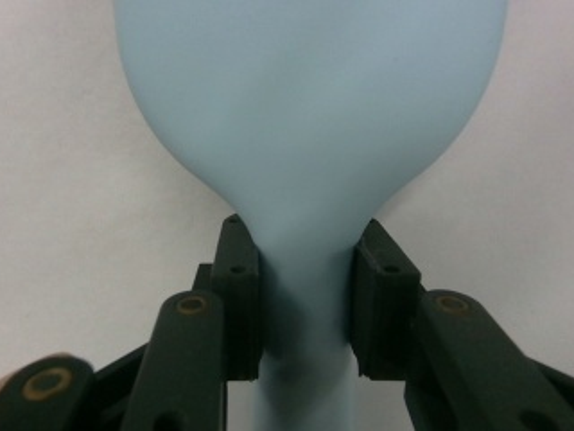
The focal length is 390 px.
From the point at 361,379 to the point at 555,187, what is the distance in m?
0.084

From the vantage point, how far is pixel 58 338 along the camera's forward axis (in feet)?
0.422

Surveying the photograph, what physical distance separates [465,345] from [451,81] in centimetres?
4.6

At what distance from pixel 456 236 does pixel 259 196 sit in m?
0.075

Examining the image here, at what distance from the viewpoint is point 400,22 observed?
2.65 inches

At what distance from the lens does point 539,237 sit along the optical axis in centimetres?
12.5

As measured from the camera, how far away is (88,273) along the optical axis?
0.415 ft

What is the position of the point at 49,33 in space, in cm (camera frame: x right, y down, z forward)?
(-7.6, -5.8, 12.0)

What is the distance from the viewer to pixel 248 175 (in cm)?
7.8

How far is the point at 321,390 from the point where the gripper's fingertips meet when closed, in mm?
42

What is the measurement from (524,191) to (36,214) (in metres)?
0.157

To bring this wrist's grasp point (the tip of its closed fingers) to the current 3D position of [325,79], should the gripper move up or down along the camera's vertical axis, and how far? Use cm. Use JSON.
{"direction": "up", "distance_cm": 3.2}

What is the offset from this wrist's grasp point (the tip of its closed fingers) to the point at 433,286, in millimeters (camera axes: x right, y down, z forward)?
(43, 15, 12)

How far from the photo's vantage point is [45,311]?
12.8 centimetres

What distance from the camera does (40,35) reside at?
0.120 meters

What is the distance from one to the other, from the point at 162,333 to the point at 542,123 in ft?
0.404

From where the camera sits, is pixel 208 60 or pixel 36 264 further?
pixel 36 264

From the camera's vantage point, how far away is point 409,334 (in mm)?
75

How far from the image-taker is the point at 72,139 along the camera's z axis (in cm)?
12.3

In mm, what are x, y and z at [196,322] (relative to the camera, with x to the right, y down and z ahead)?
(-15, 18, 65)

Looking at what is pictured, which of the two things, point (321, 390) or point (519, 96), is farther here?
point (519, 96)

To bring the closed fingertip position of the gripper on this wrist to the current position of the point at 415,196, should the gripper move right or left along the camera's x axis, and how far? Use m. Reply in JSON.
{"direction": "right", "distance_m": 0.037}

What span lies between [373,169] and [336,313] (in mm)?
32

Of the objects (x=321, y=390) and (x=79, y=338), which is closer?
(x=321, y=390)

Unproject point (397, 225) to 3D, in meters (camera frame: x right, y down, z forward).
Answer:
(0.034, 0.003, 0.124)
